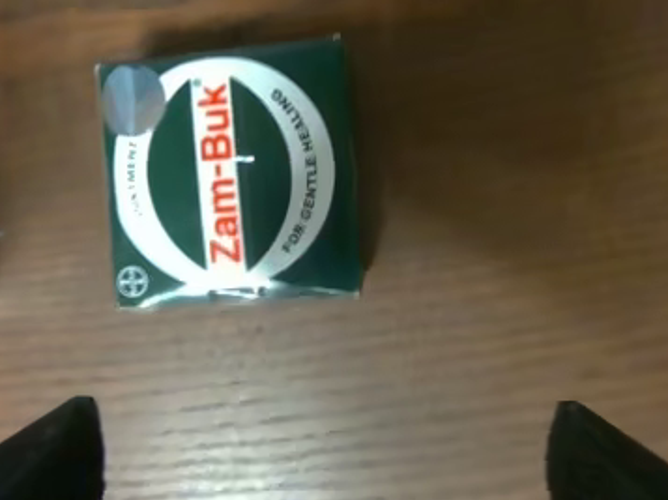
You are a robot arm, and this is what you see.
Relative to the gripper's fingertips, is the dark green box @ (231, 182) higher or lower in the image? higher
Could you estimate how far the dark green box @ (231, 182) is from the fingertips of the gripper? 0.072 m
